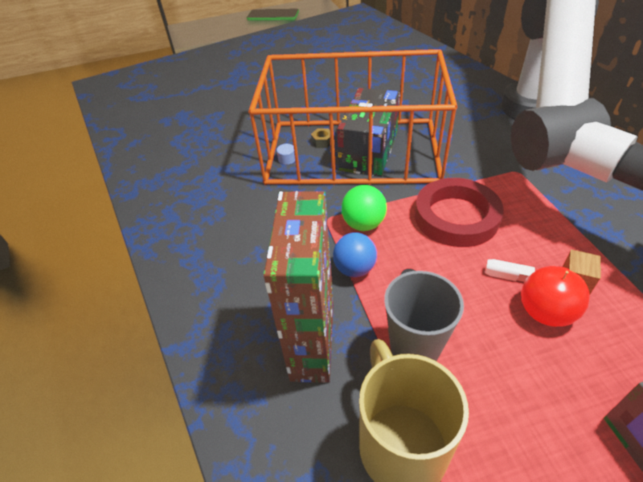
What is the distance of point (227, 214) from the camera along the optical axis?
63.1cm

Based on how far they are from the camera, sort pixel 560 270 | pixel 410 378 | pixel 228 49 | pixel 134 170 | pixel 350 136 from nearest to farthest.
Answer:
pixel 410 378 < pixel 560 270 < pixel 350 136 < pixel 134 170 < pixel 228 49

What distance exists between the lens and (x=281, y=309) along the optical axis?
35.5 cm

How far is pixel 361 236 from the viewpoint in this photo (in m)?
0.511

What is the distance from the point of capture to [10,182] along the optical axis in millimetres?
1919

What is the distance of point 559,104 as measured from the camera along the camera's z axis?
1.598 feet

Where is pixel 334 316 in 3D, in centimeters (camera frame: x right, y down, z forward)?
(1.5, 8.6, 50.1)

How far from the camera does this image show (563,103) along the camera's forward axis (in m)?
0.485

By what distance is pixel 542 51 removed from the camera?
529 millimetres

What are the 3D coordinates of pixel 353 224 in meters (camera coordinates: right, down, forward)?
(0.041, -0.021, 0.562)

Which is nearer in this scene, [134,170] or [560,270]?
[560,270]

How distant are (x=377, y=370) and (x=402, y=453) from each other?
6.4 cm

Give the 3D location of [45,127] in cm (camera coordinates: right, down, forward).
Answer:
(-140.1, -57.7, 222.8)

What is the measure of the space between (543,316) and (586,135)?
0.650ft

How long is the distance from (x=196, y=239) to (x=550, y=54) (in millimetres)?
496

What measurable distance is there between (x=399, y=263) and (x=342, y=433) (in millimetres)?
217

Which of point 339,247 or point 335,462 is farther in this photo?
point 339,247

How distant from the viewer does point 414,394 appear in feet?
1.297

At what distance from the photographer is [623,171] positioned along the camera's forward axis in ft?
1.490

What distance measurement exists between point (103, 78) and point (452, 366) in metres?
0.935

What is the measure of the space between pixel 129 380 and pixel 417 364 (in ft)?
3.658

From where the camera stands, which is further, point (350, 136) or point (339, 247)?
point (350, 136)

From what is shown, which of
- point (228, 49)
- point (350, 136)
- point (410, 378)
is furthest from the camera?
point (228, 49)
